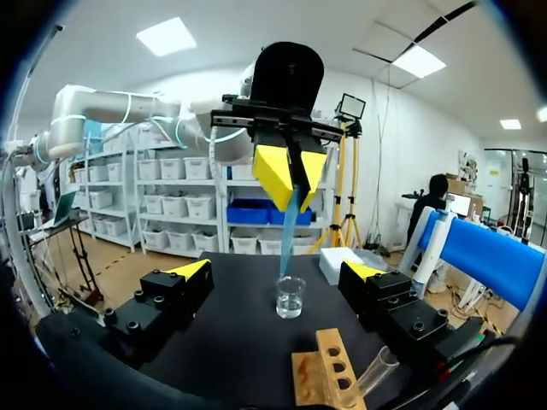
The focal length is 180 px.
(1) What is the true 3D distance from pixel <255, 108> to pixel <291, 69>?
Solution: 0.2 ft
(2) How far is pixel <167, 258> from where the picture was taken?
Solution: 6.1 ft
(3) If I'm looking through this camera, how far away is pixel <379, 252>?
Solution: 7.3 ft
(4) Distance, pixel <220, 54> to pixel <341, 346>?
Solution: 9.0 ft
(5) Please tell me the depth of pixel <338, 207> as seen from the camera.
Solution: 5.5 ft
